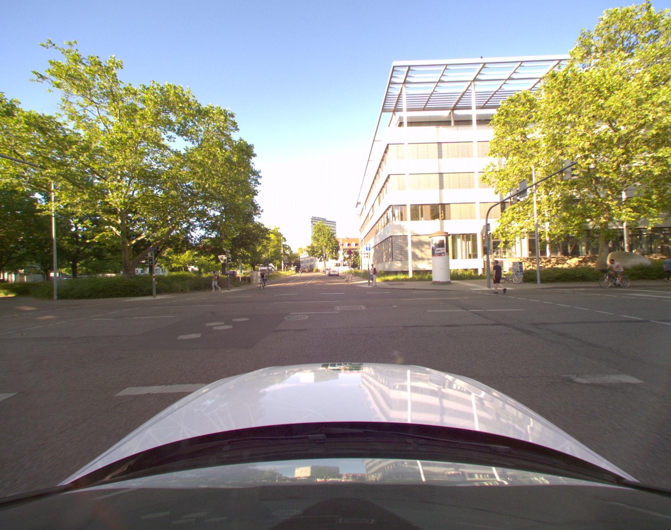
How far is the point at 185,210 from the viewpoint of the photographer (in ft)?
71.2

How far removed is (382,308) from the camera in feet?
30.7

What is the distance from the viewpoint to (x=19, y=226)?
79.4 feet

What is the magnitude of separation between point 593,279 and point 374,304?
60.7 ft

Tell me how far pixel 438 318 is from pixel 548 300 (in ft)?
20.9

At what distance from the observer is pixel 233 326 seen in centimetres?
731

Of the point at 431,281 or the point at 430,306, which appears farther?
the point at 431,281

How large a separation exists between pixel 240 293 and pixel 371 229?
36.4 meters

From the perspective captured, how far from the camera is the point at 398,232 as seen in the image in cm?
3132

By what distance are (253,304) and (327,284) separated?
13.4 metres

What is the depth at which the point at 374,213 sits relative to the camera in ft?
152

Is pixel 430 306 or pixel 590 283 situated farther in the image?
pixel 590 283

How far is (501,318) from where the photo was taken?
7.20m

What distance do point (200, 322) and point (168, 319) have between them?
140 centimetres

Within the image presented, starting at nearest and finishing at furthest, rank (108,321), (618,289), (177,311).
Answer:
(108,321) → (177,311) → (618,289)

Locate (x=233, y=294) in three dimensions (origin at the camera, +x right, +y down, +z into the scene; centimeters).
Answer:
(-735, 209, 1876)

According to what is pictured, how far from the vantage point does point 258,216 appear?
31.5 metres

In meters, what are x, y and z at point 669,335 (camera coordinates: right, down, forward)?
(6.77, 1.41, 5.14)

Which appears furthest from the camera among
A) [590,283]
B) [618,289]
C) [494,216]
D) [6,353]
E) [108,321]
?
[494,216]

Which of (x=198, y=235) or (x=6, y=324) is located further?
(x=198, y=235)

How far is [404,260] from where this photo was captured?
31.4 metres

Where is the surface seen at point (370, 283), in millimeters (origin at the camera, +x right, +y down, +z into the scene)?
(3312, 1761, 24357)

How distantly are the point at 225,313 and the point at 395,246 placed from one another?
81.8 ft
